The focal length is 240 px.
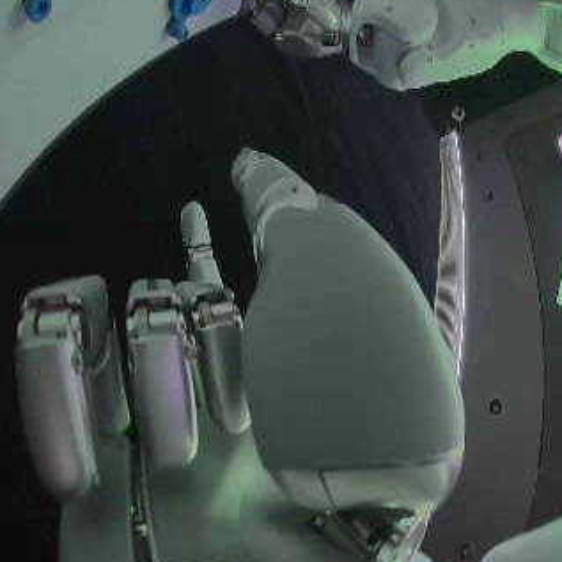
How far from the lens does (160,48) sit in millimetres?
203

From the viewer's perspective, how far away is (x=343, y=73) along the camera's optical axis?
42.85 inches

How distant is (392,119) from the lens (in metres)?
1.39

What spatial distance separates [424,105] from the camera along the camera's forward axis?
80.23 inches

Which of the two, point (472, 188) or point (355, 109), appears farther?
point (472, 188)

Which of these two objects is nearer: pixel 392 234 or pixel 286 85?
pixel 286 85

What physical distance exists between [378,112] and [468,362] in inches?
52.25

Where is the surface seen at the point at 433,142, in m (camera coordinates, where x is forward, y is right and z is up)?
(1.979, 1.563, 1.075)

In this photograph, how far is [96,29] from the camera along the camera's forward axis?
10.1 cm

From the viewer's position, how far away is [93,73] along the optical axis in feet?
0.45

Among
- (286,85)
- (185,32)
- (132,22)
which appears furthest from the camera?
(286,85)

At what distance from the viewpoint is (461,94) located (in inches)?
71.82

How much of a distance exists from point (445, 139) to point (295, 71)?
7.318 ft

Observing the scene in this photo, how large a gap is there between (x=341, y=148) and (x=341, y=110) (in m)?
0.19

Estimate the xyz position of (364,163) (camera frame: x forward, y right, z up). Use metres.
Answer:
(1.080, 0.416, 0.453)

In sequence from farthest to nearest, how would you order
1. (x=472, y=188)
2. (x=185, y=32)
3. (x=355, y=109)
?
1. (x=472, y=188)
2. (x=355, y=109)
3. (x=185, y=32)

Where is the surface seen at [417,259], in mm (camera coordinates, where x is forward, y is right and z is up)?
(1363, 855, 93)

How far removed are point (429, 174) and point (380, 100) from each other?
2.523ft

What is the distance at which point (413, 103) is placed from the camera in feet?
5.87

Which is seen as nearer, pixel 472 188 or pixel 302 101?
pixel 302 101

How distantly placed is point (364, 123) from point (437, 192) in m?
1.13

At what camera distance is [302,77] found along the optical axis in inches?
34.49

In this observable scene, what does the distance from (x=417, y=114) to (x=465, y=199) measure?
0.75 m
